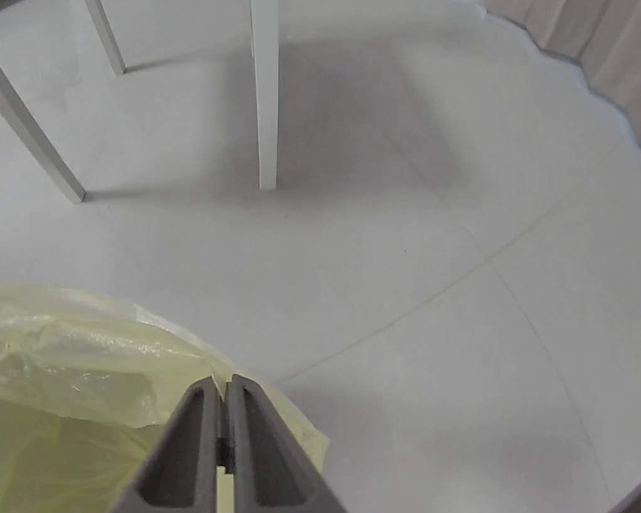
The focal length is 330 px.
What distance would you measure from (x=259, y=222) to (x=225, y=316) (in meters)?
0.15

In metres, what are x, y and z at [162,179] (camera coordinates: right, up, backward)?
(-0.254, 0.124, -0.485)

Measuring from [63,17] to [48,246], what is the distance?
38.90 inches

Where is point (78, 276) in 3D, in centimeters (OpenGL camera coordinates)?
(-34.7, -3.9, -39.5)

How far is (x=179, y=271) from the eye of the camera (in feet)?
1.40

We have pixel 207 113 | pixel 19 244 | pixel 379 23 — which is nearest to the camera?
pixel 19 244

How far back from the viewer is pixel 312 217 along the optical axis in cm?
48.6

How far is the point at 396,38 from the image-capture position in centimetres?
72.6

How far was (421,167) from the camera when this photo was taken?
0.55 metres

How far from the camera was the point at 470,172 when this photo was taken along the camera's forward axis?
1.823ft

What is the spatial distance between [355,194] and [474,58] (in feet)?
1.81

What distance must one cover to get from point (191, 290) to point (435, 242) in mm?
353

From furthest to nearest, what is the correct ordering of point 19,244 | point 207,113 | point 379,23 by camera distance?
point 379,23
point 207,113
point 19,244

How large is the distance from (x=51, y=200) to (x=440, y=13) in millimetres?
1112

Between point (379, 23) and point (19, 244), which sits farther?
point (379, 23)

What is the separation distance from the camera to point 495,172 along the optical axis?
56.3 cm

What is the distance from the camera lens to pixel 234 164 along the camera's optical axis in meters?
0.51

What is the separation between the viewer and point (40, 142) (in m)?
0.33

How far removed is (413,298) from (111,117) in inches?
25.13

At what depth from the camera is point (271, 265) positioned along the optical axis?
17.60 inches

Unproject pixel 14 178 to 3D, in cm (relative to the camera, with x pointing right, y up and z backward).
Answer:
(-58.4, 14.0, -44.2)

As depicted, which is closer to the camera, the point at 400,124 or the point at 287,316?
the point at 287,316

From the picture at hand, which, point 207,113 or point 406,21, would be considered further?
point 406,21
